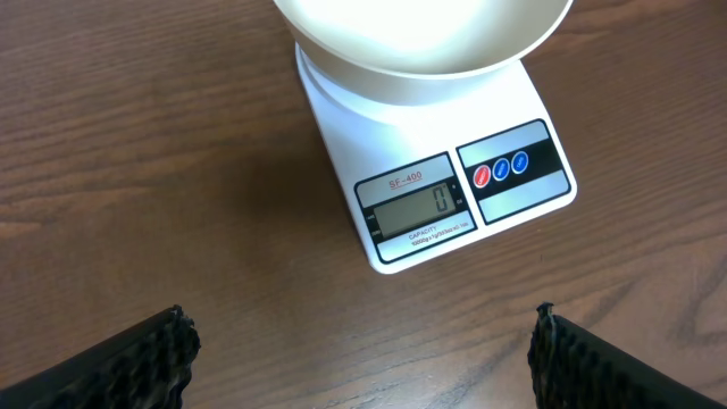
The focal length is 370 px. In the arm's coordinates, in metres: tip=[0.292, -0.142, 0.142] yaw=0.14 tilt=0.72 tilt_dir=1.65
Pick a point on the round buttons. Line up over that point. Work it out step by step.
Round buttons: pixel (501, 168)
Going straight down, the gripper lands at: (352, 316)
Offset right in the picture ≈ 0.098 m
Offset up in the picture ≈ 0.095 m
Picture right, in the arm's axes = (cos(yaw), sin(yaw)) = (cos(0.14), sin(0.14)) = (0.990, 0.140)
Picture up, in the arm's axes = (-sin(yaw), cos(yaw)) = (-0.140, 0.990)
Move = offset right × picture right + offset up × picture up = 0.098 × (0.990, 0.140) + 0.095 × (-0.140, 0.990) = (0.084, 0.108) m
New position = tip + move = (0.292, -0.142) + (0.084, 0.108) = (0.376, -0.034) m
Distance to move = √(0.084² + 0.108²) = 0.137 m
Lined up before the move (within 0.02 m)? 0.137 ≥ 0.02, so no
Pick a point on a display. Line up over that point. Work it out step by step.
Display: pixel (415, 210)
Going straight down, the gripper lands at: (352, 316)
Offset right in the picture ≈ 0.040 m
Offset up in the picture ≈ 0.066 m
Picture right, in the arm's axes = (cos(yaw), sin(yaw)) = (cos(0.14), sin(0.14)) = (0.990, 0.140)
Picture up, in the arm's axes = (-sin(yaw), cos(yaw)) = (-0.140, 0.990)
Move = offset right × picture right + offset up × picture up = 0.040 × (0.990, 0.140) + 0.066 × (-0.140, 0.990) = (0.030, 0.071) m
New position = tip + move = (0.292, -0.142) + (0.030, 0.071) = (0.322, -0.071) m
Distance to move = √(0.030² + 0.071²) = 0.077 m
Lined up before the move (within 0.02 m)? 0.077 ≥ 0.02, so no
